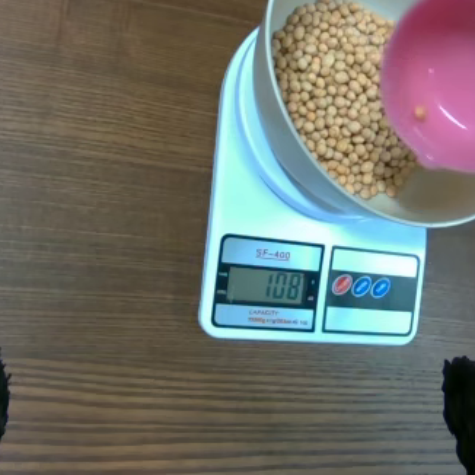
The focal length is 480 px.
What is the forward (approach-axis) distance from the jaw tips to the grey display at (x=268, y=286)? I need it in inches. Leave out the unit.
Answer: 6.6
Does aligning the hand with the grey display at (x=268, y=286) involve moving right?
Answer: Yes.
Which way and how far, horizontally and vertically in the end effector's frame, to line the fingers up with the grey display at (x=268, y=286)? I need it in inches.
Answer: right by 0.7, down by 3.7
